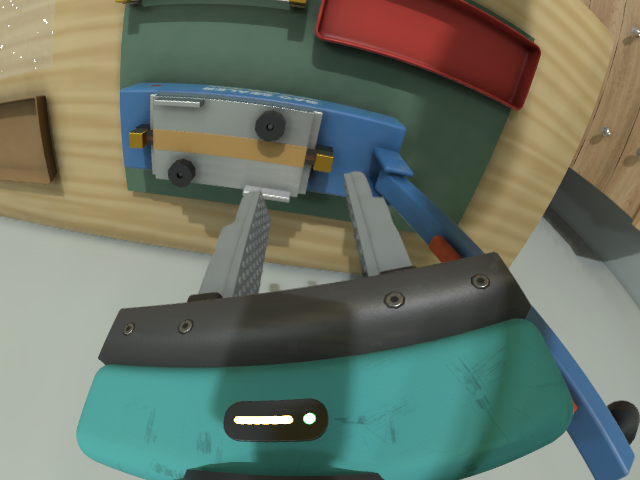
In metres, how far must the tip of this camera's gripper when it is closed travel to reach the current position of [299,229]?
0.26

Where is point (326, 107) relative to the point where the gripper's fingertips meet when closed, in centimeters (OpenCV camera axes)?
(1.4, -10.2, 10.1)

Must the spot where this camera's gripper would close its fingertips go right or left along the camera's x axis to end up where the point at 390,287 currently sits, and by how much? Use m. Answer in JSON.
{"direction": "right", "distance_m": 0.023}

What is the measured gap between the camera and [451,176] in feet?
1.14

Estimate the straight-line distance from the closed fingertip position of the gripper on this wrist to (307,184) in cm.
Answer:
15.1

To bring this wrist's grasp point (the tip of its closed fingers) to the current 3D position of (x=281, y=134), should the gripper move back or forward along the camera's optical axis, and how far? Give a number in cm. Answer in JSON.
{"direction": "forward", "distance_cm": 7.6}

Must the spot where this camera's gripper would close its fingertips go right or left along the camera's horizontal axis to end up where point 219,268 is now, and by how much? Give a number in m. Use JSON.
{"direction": "left", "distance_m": 0.029}

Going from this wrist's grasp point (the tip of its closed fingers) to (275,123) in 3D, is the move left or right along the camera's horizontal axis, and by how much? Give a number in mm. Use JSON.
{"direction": "left", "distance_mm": 29}

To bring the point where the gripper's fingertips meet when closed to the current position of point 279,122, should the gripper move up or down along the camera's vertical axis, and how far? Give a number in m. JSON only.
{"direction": "up", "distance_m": 0.074}

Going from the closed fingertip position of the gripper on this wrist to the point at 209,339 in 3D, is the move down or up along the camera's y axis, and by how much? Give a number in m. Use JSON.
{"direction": "down", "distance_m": 0.045}

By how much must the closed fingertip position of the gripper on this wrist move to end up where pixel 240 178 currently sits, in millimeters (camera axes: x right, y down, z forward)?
(-69, -37, 116)

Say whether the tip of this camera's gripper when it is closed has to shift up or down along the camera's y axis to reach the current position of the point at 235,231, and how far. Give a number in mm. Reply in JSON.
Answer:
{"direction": "down", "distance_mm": 19}

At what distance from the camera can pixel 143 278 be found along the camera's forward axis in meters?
0.36

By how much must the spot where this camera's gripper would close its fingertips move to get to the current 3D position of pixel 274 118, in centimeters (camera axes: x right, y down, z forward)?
(-2.9, -7.6, 6.7)

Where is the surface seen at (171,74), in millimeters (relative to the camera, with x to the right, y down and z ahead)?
(-164, -183, 253)

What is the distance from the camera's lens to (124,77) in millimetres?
244

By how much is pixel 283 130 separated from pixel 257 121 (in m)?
0.02

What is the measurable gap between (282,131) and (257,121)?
2.3 cm

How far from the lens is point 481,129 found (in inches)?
12.05

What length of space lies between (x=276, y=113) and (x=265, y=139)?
0.02 m
